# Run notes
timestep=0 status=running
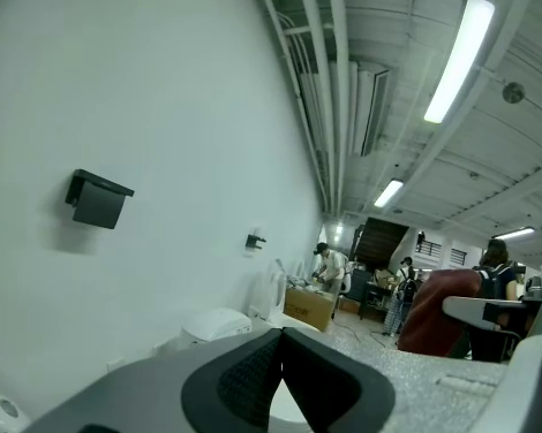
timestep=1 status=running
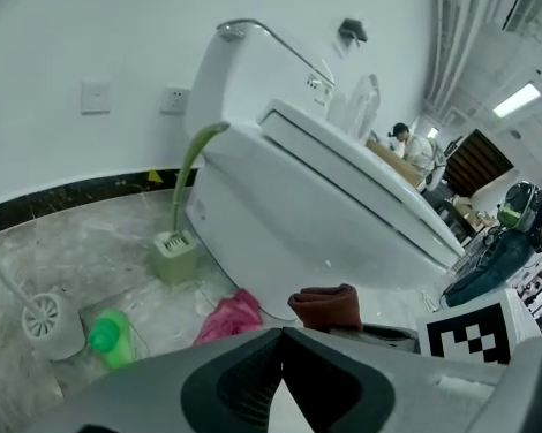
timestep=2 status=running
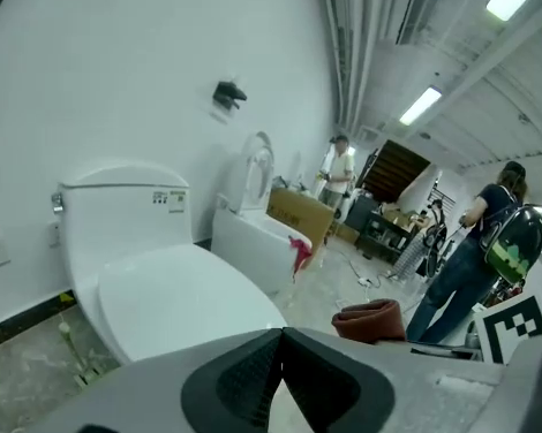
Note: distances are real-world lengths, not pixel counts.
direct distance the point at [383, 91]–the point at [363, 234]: 2.88 m
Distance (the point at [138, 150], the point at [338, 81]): 2.94 m
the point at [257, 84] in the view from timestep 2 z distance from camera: 1.10 m
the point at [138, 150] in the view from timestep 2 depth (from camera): 0.64 m
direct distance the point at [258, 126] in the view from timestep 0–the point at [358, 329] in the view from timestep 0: 3.51 m
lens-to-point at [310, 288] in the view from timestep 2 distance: 1.39 m
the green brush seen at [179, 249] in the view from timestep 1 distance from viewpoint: 0.38 m
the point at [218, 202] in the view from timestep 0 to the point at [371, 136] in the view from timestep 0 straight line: 2.07 m
